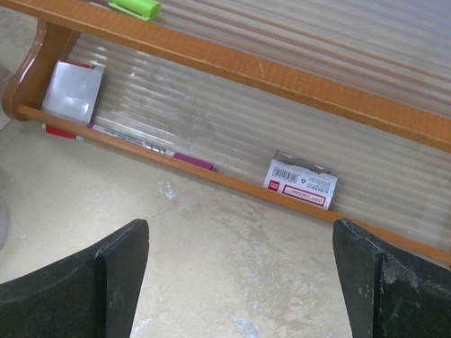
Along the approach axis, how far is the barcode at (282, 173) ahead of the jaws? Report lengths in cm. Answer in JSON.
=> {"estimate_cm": 15.3}
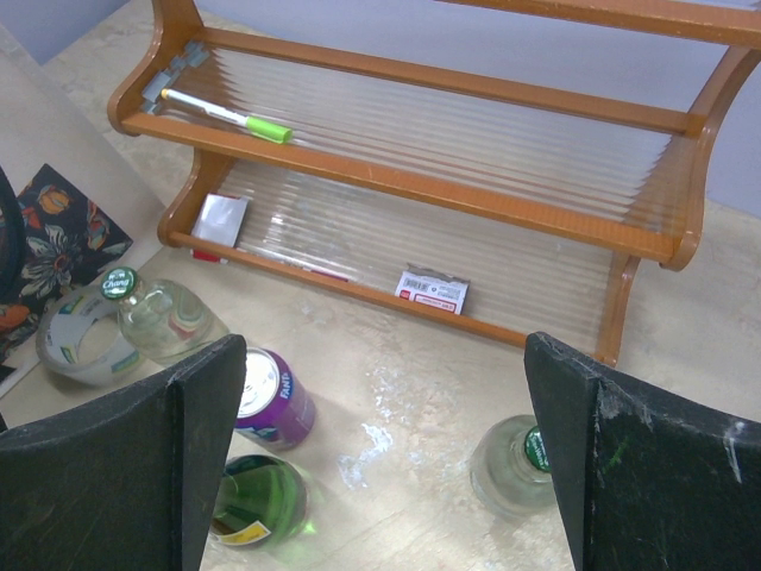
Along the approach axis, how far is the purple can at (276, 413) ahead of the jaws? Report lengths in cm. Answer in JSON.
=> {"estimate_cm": 6.7}
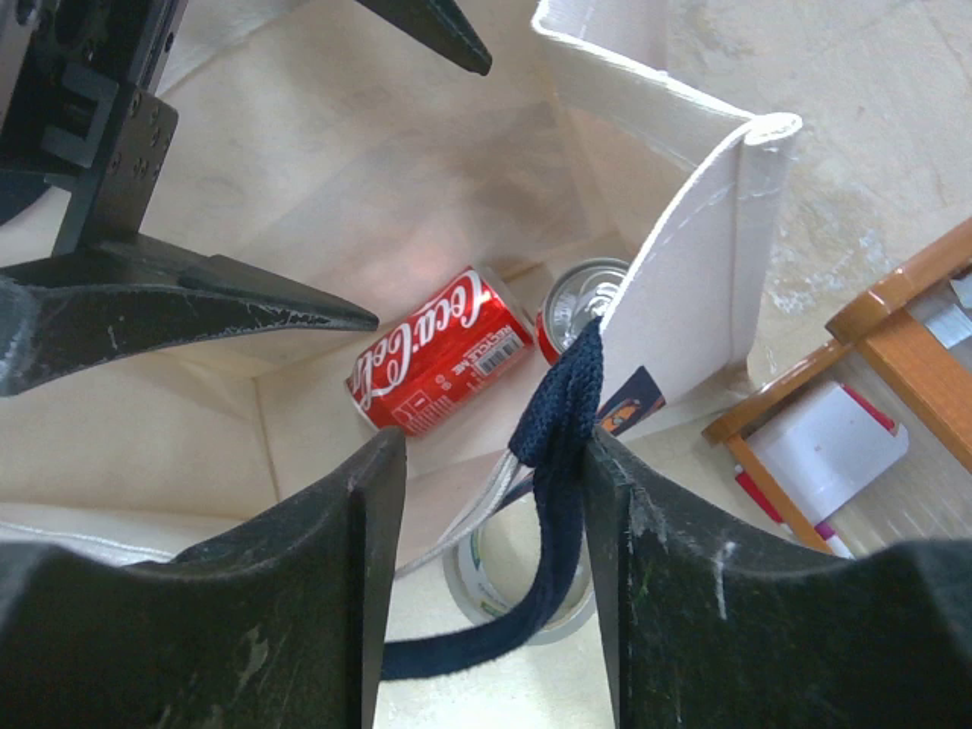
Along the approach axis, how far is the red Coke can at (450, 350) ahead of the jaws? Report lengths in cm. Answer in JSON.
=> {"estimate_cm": 14.6}
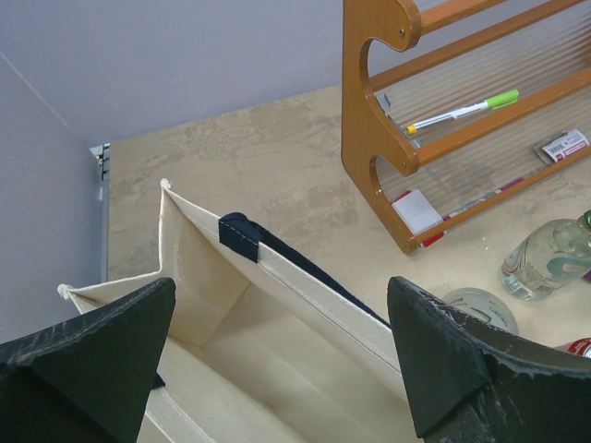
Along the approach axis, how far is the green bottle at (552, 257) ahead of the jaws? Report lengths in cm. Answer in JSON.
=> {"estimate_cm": 14.3}
